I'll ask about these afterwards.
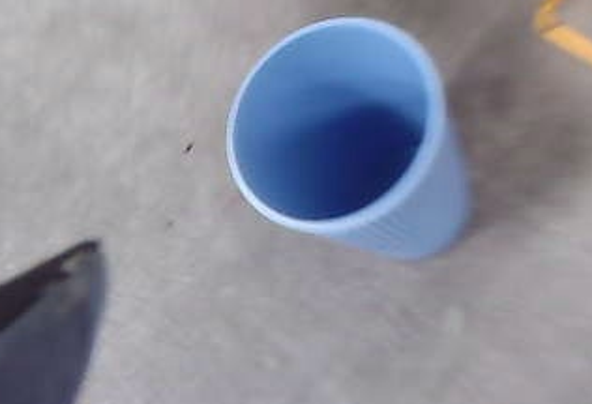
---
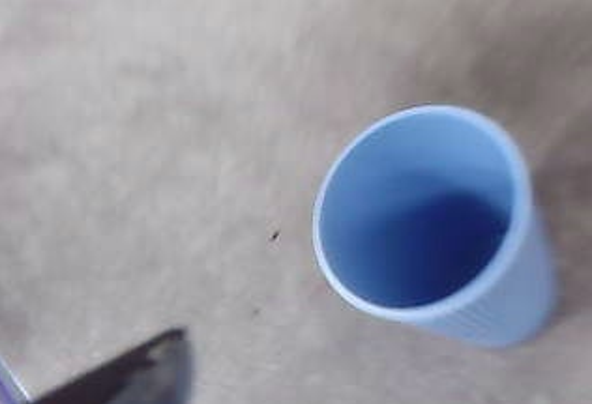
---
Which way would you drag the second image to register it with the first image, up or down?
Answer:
Up
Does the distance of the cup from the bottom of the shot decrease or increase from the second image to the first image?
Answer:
Increase
